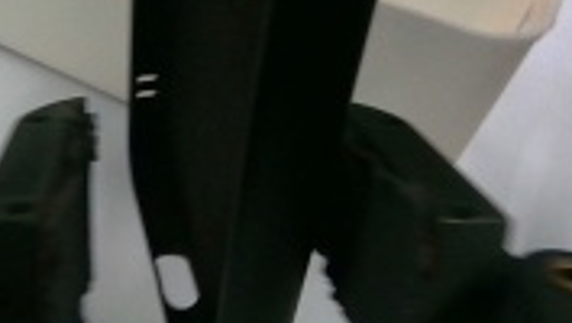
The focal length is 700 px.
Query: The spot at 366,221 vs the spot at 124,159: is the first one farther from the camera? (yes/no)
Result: No.
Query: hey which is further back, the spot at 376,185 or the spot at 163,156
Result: spot at 163,156
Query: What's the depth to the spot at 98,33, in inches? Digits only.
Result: 10.3
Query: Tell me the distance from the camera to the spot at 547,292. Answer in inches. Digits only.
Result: 3.0
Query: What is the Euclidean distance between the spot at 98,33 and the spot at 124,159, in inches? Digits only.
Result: 2.0
